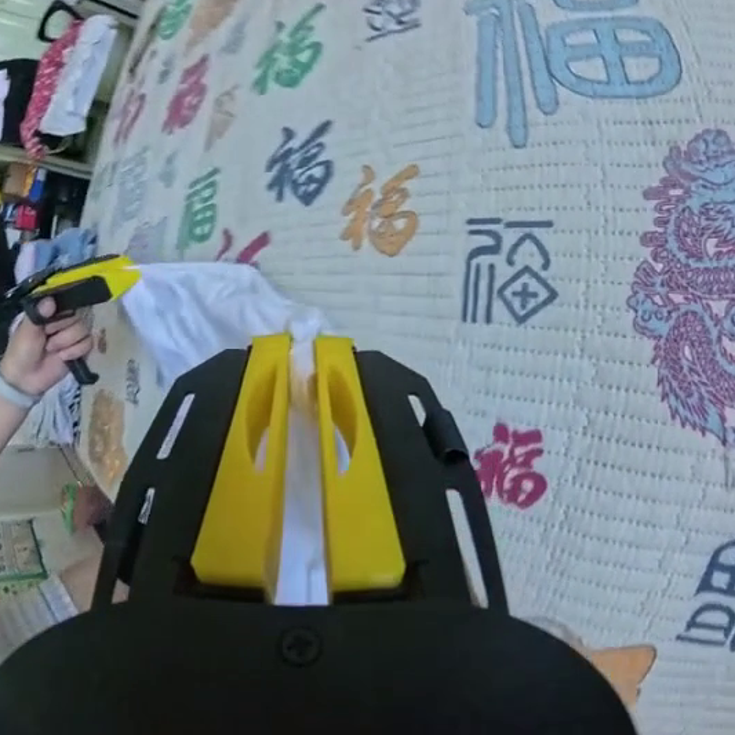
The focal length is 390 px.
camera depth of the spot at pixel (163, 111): 42.9 centimetres.
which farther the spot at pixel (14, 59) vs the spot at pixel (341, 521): The spot at pixel (14, 59).
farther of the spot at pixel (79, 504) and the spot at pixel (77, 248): The spot at pixel (79, 504).
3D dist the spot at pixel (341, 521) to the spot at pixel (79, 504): 199.5 centimetres.
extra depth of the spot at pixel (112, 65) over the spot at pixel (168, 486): 102.2 centimetres.
